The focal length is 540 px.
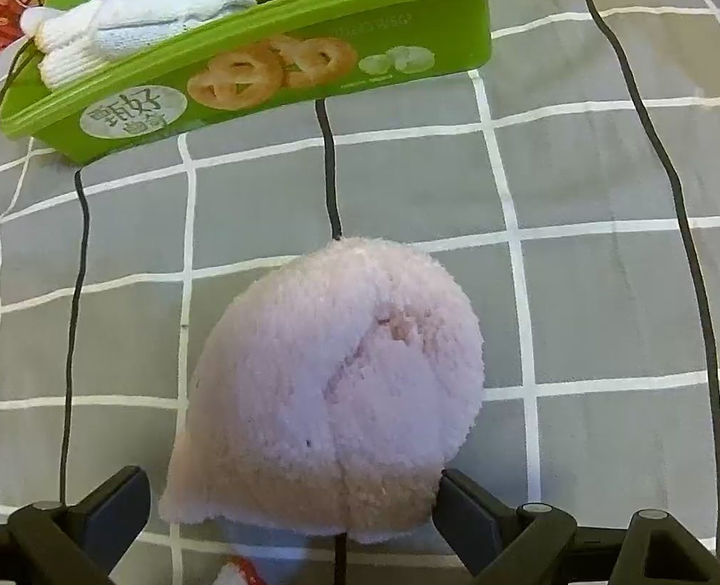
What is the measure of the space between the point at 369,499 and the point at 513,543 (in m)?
0.048

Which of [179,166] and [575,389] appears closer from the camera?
[575,389]

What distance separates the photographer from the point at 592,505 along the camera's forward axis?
16.1cm

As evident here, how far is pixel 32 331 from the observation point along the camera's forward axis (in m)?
0.253

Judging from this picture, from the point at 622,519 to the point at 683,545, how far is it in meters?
0.096

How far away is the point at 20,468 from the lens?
226mm

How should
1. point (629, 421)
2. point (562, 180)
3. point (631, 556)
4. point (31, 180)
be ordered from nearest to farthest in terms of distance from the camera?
point (631, 556) < point (629, 421) < point (562, 180) < point (31, 180)

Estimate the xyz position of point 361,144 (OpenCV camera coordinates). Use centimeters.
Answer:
(0.2, -6.5, 23.0)

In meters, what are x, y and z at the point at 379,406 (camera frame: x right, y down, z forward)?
(0.005, 0.025, 0.117)

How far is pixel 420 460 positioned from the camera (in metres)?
0.119

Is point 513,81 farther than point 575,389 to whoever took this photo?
Yes

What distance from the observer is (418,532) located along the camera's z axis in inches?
6.89

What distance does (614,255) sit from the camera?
185 millimetres

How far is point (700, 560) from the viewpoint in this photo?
0.221ft

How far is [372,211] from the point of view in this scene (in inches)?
8.62

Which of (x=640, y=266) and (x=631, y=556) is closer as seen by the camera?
(x=631, y=556)

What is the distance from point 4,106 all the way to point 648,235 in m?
0.313

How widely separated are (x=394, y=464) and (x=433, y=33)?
6.84 inches

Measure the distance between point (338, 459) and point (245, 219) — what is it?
146 millimetres

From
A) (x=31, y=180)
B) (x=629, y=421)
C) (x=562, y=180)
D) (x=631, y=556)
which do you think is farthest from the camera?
(x=31, y=180)

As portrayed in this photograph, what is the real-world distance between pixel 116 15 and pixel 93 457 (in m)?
0.200

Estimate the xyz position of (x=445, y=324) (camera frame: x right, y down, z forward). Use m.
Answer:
(0.021, 0.008, 0.133)

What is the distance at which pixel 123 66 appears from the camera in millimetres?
205
